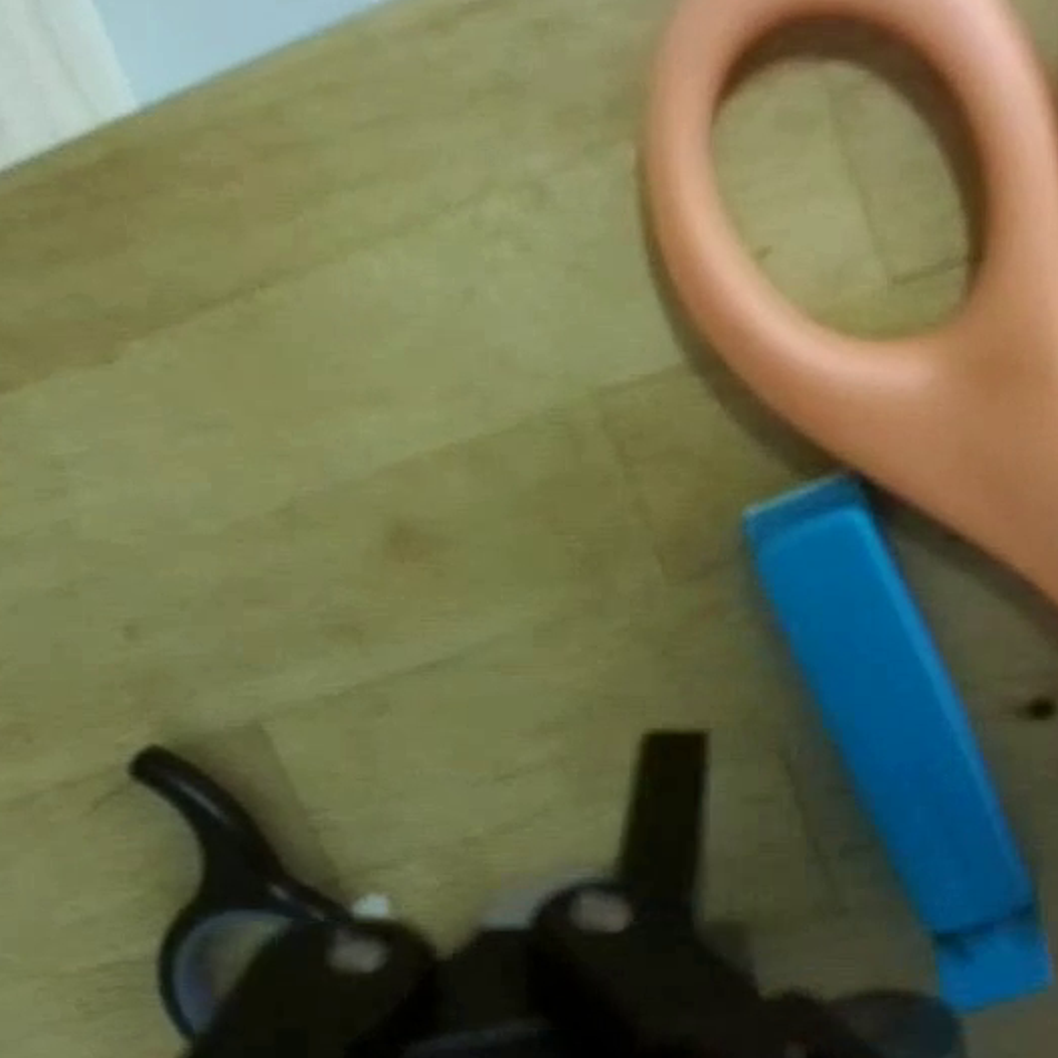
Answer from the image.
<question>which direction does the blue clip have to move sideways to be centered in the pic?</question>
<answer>left</answer>
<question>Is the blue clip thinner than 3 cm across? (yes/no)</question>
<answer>yes</answer>
